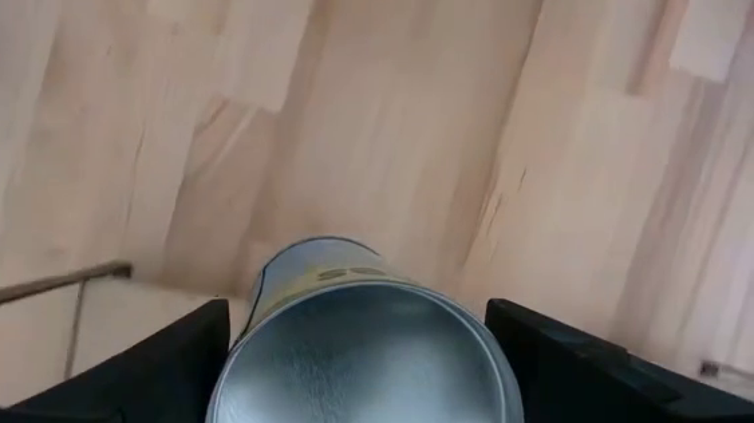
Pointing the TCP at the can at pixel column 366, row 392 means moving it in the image down.
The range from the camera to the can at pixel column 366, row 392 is 10.1 centimetres.
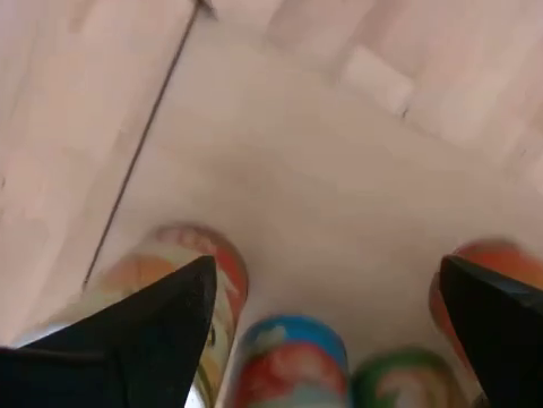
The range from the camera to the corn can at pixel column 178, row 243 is 19.0 centimetres.
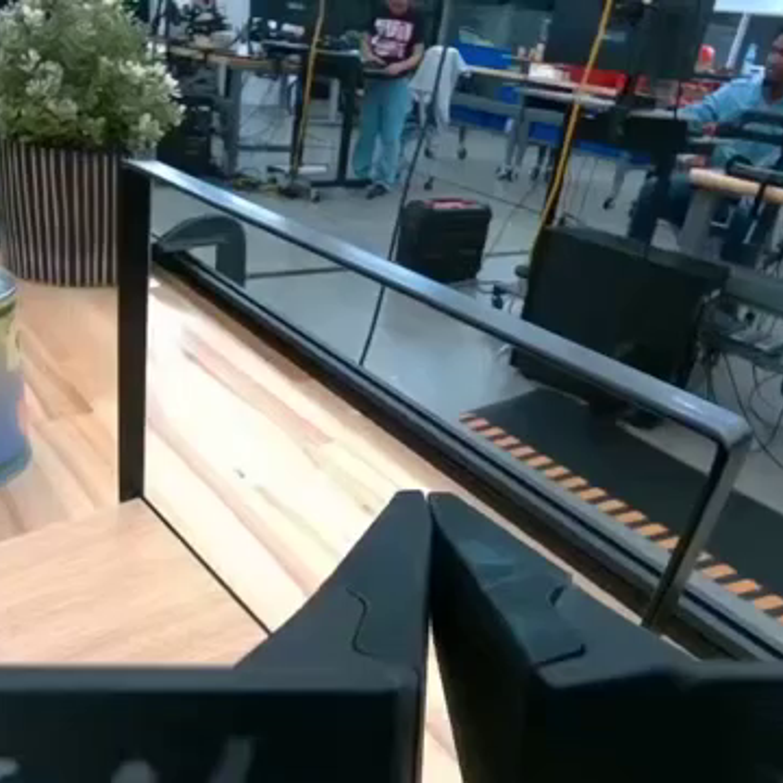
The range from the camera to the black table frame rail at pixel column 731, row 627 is 34.1 centimetres.
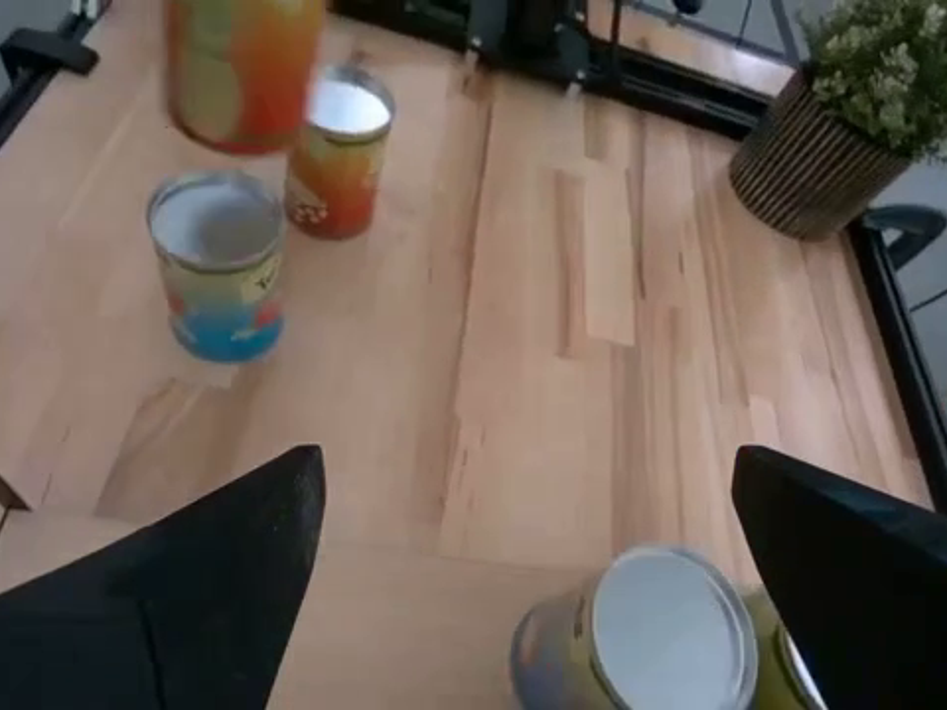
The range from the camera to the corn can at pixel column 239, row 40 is 26.2 centimetres.
